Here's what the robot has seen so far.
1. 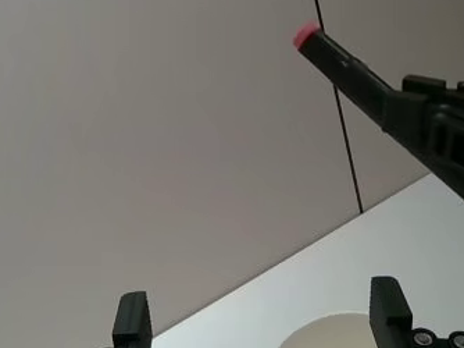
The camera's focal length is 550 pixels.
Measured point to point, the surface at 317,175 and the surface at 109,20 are 278 mm apart.
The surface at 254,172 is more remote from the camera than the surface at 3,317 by 80 mm.
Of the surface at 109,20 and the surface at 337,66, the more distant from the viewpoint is the surface at 109,20.
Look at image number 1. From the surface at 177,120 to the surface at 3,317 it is 227 mm.
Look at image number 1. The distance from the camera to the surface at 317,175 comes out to 600 mm.
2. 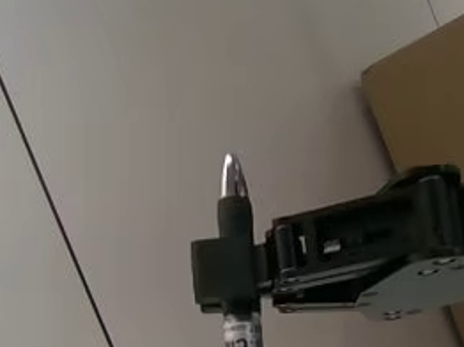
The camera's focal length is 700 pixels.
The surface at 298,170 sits 865 mm from the camera.
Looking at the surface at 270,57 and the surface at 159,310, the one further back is the surface at 270,57.
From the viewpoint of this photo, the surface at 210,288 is 212 mm away.
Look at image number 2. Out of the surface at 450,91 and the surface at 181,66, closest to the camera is the surface at 181,66.
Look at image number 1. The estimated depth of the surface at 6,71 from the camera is 430 mm.
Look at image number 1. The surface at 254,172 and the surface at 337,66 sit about 323 mm from each other.
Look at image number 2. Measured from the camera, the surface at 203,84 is 785 mm away.
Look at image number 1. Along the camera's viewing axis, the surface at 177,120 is 508 mm out.
